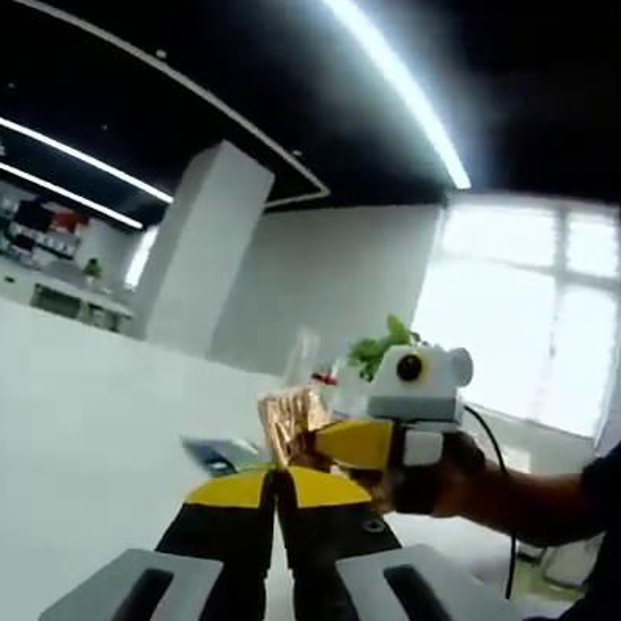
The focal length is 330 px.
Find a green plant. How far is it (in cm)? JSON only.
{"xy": [368, 351], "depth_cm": 117.1}
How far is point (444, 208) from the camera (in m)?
2.673
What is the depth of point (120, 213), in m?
5.052
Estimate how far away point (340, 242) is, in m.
3.386
